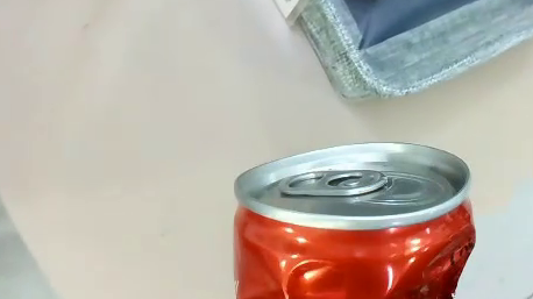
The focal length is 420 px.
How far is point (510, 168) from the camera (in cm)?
35.7
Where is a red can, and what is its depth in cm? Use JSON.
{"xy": [353, 241], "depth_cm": 9.4}
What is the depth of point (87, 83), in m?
0.322
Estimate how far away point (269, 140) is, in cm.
34.0
